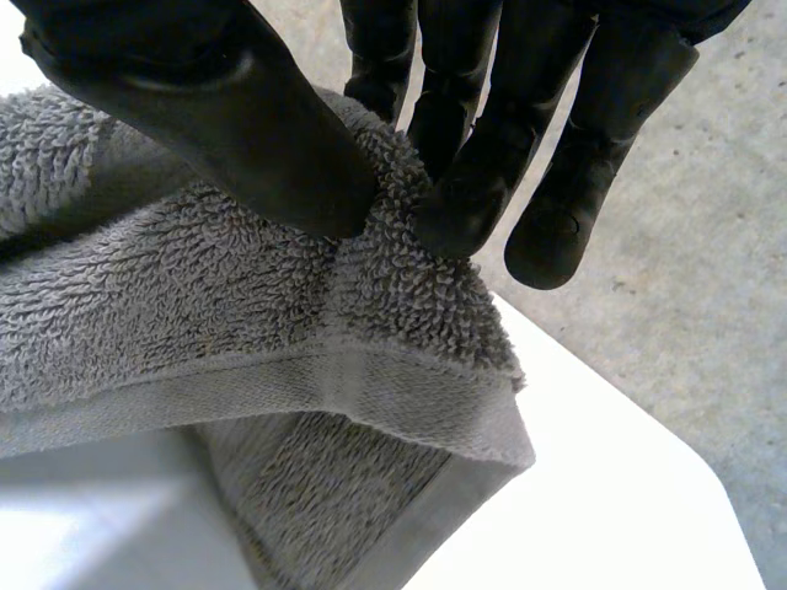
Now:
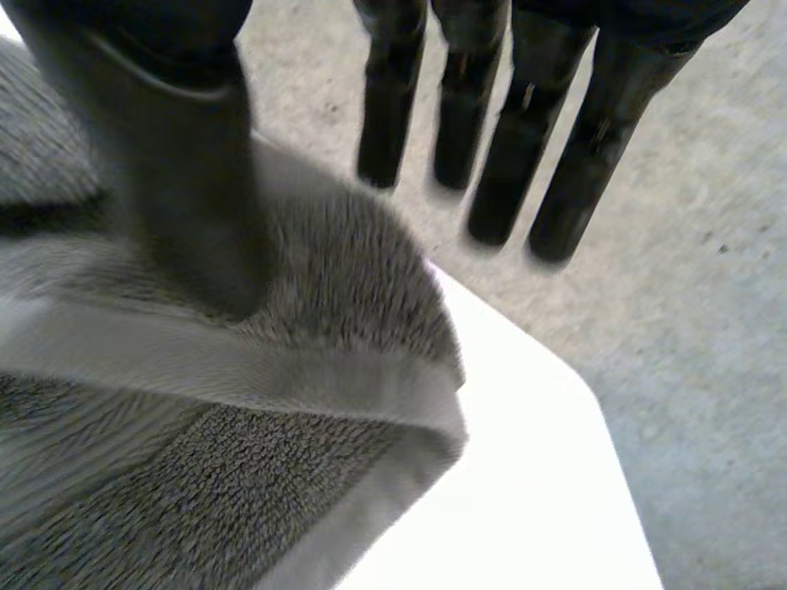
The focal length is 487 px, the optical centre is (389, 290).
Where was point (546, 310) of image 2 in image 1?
[669, 393]
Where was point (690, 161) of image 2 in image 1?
out of view
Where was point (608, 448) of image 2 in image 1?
[738, 536]
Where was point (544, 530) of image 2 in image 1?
out of view
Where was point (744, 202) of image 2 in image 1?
out of view
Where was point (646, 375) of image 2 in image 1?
[778, 467]
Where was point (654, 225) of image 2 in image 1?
[785, 320]
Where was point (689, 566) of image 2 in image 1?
out of view
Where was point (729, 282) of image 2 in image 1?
out of view
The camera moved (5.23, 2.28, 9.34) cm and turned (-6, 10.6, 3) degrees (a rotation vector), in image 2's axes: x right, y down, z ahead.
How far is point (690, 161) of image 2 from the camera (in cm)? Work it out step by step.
Same point in image 1: out of view, so can't triangulate
Depth ≈ 49.0 cm
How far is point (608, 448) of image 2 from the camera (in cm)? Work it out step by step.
Same point in image 1: (738, 536)
Lens distortion: small
Corrected for the turn = (738, 536) rotated by (6, -10.6, -3) degrees = (615, 440)
Shift in y = 440 − 448 = -8 px, too small to triangulate
Depth ≈ 47.5 cm
